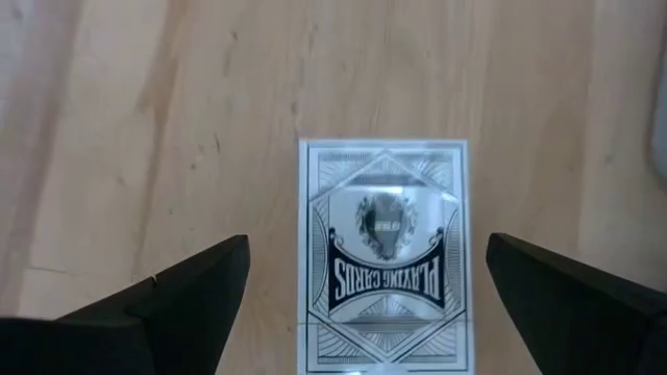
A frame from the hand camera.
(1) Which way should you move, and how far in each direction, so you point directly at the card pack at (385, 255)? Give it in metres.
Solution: Right by 0.008 metres, down by 0.010 metres.
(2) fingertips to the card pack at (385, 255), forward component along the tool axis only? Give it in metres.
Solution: 0.012 metres.
